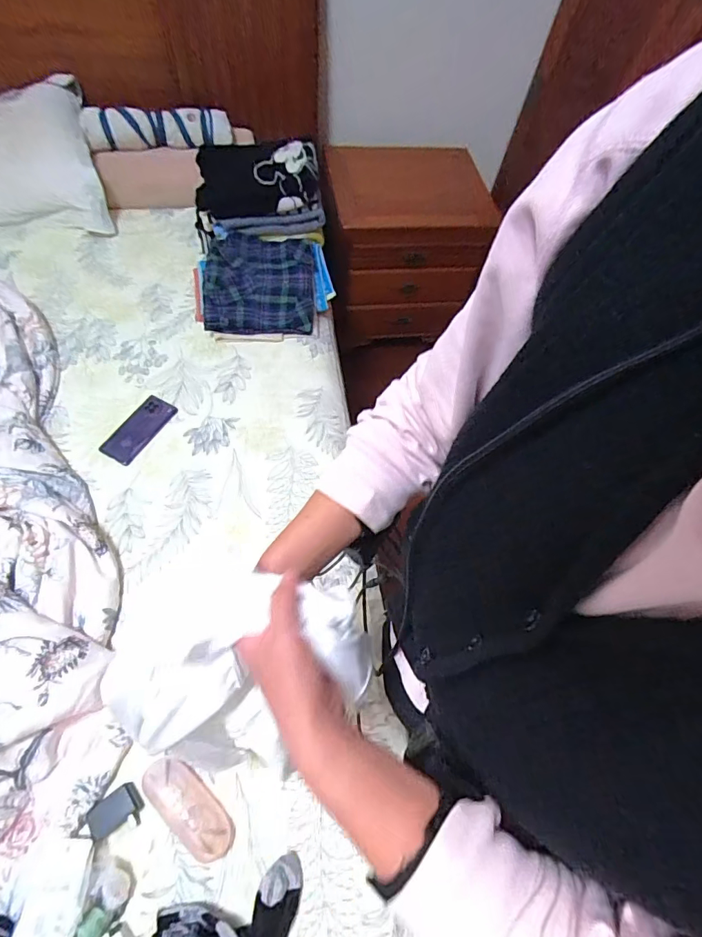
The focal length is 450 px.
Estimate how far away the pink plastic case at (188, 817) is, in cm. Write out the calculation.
Opposite edges: (151, 762), (226, 855)
Physical size parallel to the image plane ≈ 17.2 cm
Size in pixels = sqrt((226 - 151)^2 + (855 - 762)^2) = 119 px
Distance from the camera = focal length * physical size / size in pixels = 450 * 17.2 / 119 = 65.0 cm
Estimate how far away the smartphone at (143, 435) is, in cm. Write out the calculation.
Opposite edges: (164, 401), (111, 459)
Physical size parallel to the image plane ≈ 17.1 cm
Size in pixels = sqrt((164 - 111)^2 + (459 - 401)^2) = 79 px
Distance from the camera = focal length * physical size / size in pixels = 450 * 17.1 / 79 = 97.4 cm
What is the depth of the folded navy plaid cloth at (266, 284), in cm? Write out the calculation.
Opposite edges: (201, 284), (314, 284)
Physical size parallel to the image plane ≈ 28.4 cm
Size in pixels = 314 - 201 = 113 px
Distance from the camera = focal length * physical size / size in pixels = 450 * 28.4 / 113 = 113.1 cm
